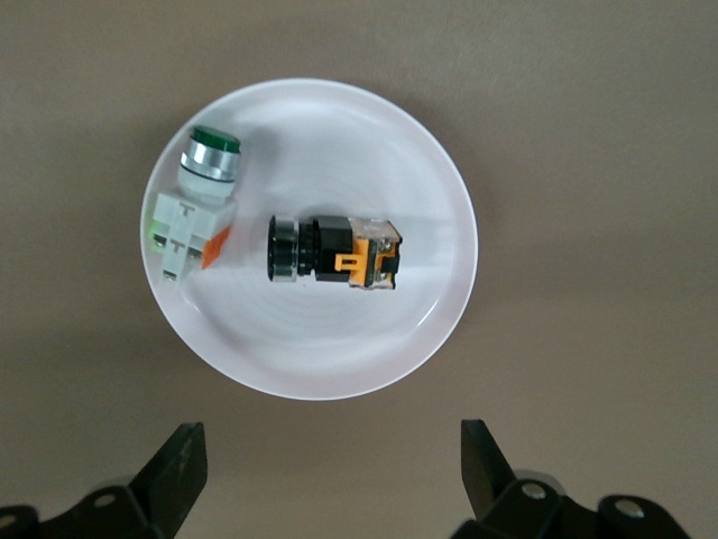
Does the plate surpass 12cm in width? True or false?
true

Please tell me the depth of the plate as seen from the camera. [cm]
Depth: 27.8cm.

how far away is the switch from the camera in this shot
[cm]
Depth: 21.4cm.

